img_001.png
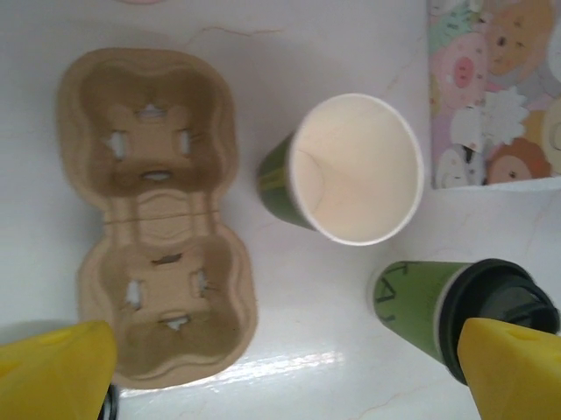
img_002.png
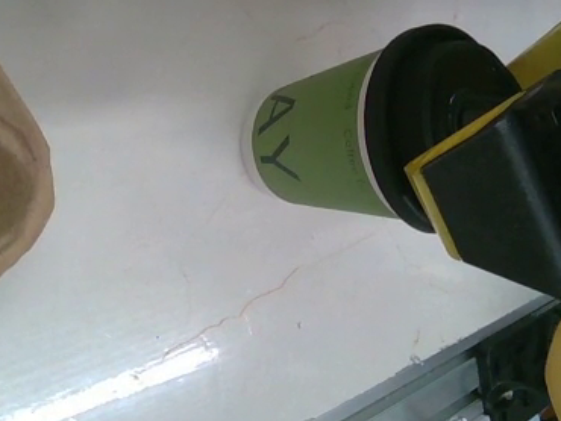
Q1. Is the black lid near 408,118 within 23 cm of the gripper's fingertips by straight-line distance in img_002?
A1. Yes

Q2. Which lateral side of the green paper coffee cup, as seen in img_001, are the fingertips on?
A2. Left

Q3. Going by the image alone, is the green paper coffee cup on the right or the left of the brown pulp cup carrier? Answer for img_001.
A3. Right

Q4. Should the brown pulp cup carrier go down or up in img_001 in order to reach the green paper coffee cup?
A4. Down

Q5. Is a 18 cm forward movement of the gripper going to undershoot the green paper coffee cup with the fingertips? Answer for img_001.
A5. No

